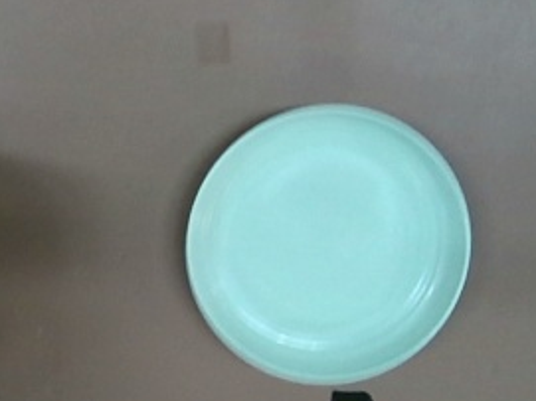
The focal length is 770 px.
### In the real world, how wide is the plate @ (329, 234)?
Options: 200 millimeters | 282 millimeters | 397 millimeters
200 millimeters

